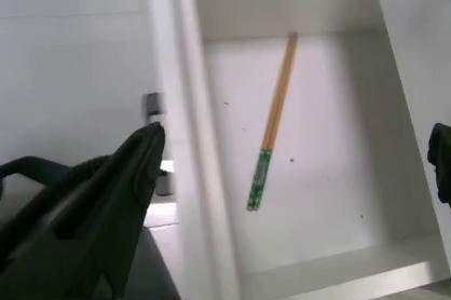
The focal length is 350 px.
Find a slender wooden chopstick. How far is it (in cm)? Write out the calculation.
Position in the image: (287, 66)
Endpoints: (252, 209), (294, 33)
Apparent size = sqrt((294 - 252)^2 + (209 - 33)^2) = 181 px
True size: about 22.5 cm
Depth = focal length * true size / apparent size = 350 * 22.5 / 181 = 43.5 cm
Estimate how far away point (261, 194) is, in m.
0.412
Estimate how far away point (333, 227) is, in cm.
41.9
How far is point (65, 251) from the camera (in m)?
0.071
